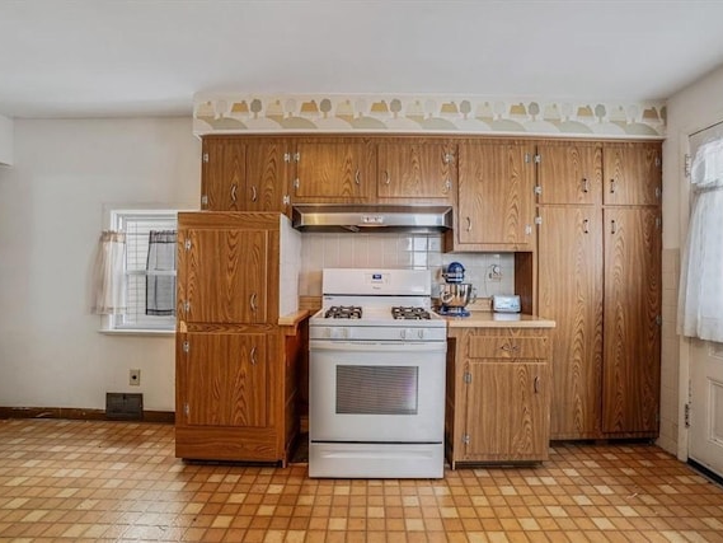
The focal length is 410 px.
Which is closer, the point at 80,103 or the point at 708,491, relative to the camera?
the point at 708,491

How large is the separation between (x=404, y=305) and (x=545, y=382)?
42.3 inches

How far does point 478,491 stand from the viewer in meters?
2.26

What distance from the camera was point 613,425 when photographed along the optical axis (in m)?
2.82

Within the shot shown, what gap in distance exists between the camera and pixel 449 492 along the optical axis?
225 centimetres

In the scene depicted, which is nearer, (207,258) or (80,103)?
(207,258)

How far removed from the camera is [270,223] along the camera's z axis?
8.28 feet

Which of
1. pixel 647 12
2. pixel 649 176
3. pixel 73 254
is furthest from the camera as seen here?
pixel 73 254

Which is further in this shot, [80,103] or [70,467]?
[80,103]

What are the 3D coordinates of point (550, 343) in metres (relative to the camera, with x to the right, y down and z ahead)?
(1.18, 0.45, 2.52)

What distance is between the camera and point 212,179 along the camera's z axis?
2934mm

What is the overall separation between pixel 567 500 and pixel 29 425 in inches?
153

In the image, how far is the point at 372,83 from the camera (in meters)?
2.71

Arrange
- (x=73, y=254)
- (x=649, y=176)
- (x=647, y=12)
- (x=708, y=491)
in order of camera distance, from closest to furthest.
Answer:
(x=647, y=12)
(x=708, y=491)
(x=649, y=176)
(x=73, y=254)

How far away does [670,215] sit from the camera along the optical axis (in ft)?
9.11

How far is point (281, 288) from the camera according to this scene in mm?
2560

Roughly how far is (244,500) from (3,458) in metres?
1.76

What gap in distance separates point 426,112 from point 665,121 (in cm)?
169

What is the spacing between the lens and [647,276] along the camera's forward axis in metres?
2.84

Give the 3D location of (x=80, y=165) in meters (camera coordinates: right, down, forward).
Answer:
(-2.31, -0.87, 3.45)

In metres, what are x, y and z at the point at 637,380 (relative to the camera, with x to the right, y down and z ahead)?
(1.93, 0.76, 2.83)

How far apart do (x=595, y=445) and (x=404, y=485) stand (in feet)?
4.93

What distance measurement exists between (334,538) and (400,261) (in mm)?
1871
